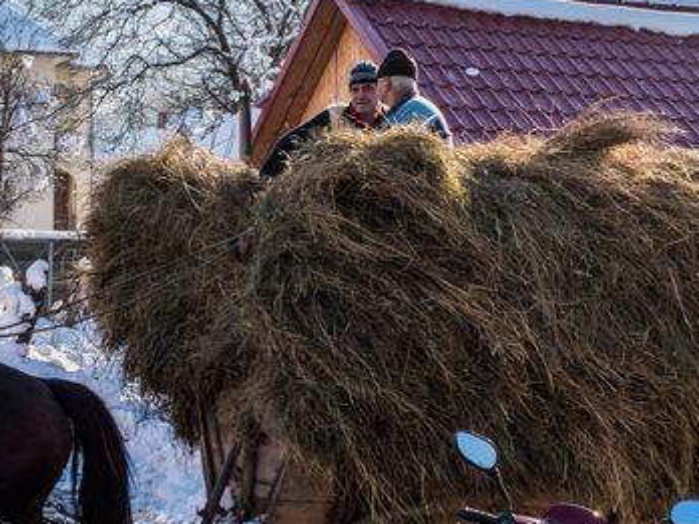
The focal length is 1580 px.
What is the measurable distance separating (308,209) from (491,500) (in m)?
1.52

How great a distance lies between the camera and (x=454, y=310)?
6.71 meters

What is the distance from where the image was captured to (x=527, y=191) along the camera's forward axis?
7185 mm

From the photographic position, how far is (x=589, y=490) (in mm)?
6939

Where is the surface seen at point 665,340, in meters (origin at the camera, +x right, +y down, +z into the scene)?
(1.38, 0.35, 7.04)

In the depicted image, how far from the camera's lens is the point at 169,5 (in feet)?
99.7

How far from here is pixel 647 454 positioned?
6963mm

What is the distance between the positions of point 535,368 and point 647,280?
67 centimetres

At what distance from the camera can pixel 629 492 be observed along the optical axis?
6978mm

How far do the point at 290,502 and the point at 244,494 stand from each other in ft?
1.22

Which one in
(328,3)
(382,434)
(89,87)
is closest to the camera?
(382,434)

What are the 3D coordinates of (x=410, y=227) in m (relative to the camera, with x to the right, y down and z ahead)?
(0.26, -0.14, 6.89)

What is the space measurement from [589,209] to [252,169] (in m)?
1.61

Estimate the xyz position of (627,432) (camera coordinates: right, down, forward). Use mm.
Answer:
(1195, 739, 6896)

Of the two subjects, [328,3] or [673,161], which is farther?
[328,3]

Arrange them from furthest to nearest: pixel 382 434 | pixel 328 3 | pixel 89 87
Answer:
pixel 89 87
pixel 328 3
pixel 382 434

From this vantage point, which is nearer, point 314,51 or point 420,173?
point 420,173

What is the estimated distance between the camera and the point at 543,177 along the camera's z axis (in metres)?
7.28

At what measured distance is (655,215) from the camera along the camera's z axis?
23.6 feet

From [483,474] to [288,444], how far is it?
882 mm

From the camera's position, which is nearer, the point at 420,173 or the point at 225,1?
the point at 420,173

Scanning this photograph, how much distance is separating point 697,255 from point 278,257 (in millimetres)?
1891

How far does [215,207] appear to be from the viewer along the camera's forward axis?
7.39 m
